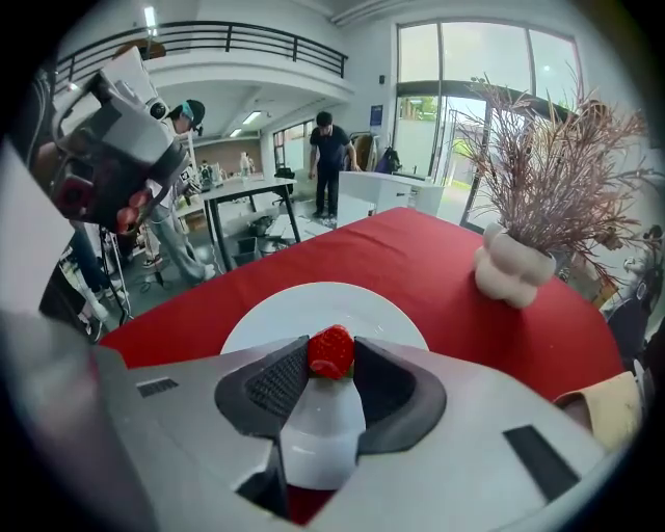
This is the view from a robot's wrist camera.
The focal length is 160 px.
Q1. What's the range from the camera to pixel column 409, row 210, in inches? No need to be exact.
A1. 16

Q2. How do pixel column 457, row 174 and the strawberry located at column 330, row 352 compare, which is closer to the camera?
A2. strawberry located at column 330, row 352

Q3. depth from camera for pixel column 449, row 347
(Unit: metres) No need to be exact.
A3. 0.10

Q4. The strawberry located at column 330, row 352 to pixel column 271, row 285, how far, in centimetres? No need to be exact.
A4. 10

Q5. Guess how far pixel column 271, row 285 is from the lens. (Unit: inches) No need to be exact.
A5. 7

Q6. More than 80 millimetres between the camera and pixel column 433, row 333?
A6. yes

